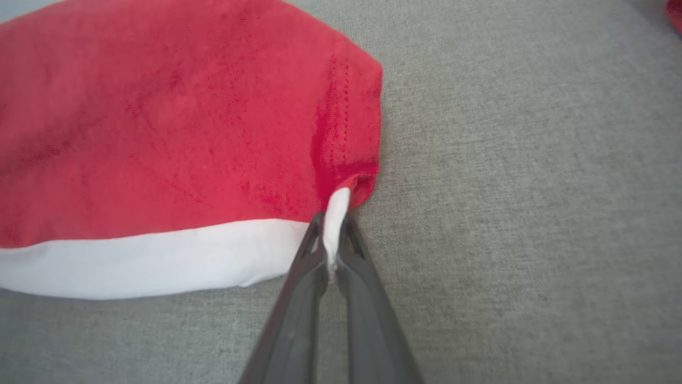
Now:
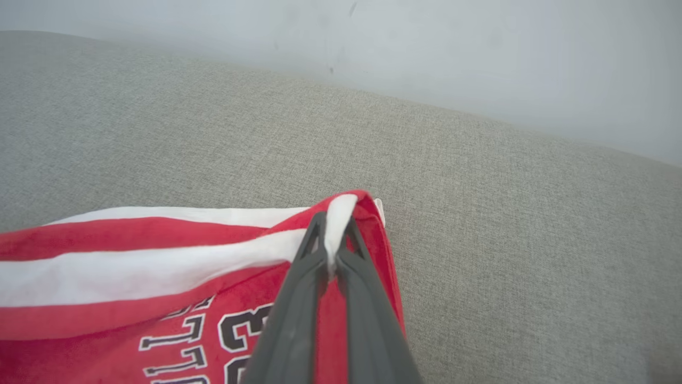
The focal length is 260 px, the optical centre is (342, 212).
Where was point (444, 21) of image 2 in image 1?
out of view
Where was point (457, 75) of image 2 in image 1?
out of view
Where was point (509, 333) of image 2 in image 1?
[467, 12]
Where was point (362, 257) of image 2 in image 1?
on the gripper
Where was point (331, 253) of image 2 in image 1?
on the gripper
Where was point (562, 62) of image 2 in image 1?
out of view
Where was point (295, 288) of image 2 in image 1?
on the gripper
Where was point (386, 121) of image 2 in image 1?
out of view
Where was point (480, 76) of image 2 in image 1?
out of view
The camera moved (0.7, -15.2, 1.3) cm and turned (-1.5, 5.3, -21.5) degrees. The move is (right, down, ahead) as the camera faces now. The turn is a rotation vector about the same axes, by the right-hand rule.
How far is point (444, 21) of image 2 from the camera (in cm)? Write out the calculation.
Same point in image 1: out of view, so can't triangulate
Estimated depth: about 30.5 cm
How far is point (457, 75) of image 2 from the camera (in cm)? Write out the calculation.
Same point in image 1: out of view, so can't triangulate
Estimated depth: about 35.3 cm
